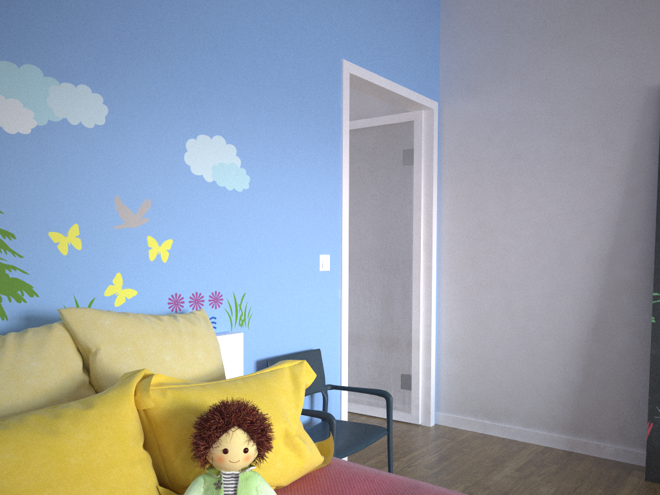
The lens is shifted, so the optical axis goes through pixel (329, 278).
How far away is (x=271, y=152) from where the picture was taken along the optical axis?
2536mm

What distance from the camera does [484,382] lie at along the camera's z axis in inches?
143

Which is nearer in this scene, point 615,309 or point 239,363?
point 239,363

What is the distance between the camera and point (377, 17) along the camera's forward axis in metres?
3.16

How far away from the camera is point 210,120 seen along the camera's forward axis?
226 cm

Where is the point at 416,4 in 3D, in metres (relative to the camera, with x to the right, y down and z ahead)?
(0.53, -1.68, 3.49)

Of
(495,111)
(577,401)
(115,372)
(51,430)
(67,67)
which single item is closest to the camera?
(51,430)

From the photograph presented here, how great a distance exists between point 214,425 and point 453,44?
126 inches

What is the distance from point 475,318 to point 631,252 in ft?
3.21

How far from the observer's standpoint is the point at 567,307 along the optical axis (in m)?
3.29

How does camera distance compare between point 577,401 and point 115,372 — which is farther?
point 577,401

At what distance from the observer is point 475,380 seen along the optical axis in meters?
3.65

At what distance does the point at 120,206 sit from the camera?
1.97 meters

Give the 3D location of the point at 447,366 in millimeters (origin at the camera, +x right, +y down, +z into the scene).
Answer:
(778, 579, 3775)

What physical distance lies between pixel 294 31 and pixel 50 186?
1.40 meters

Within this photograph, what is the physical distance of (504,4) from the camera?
347cm

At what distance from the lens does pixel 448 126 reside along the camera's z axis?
3.73 m

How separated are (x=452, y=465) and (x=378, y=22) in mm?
2463

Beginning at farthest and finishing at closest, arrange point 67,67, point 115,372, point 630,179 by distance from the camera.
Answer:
point 630,179, point 67,67, point 115,372

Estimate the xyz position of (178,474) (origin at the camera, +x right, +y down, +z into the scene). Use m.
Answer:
(-0.38, 0.49, 1.42)

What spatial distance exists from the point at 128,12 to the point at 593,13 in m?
2.53

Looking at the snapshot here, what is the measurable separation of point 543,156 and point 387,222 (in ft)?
3.52

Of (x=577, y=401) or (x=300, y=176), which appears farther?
(x=577, y=401)
